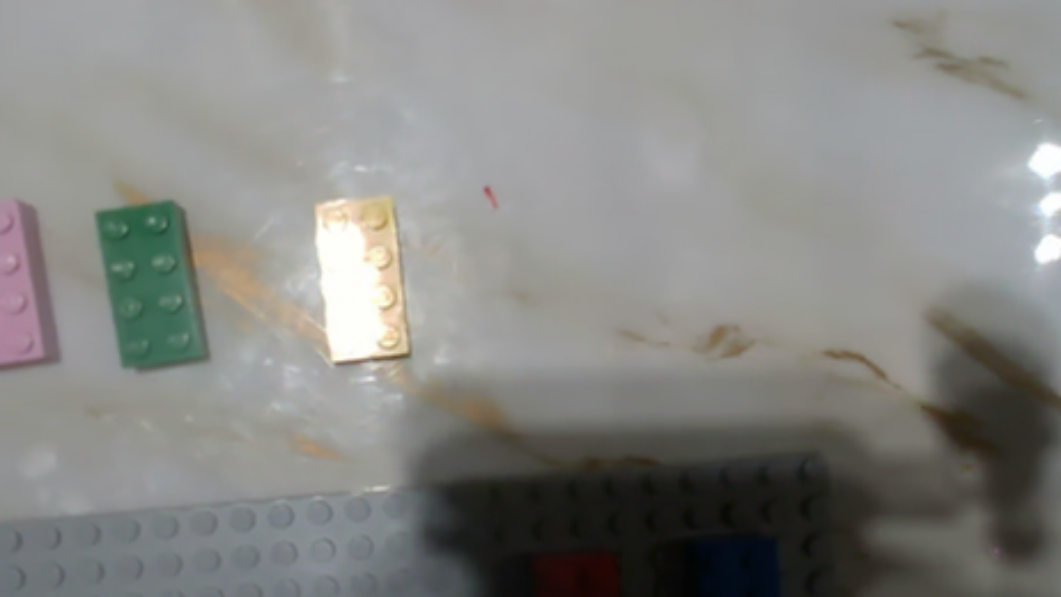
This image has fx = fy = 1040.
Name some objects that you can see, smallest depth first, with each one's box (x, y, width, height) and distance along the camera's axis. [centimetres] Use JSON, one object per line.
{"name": "green lego brick", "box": [96, 202, 113, 168], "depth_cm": 21.0}
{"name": "gold lego brick", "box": [317, 197, 94, 166], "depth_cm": 21.2}

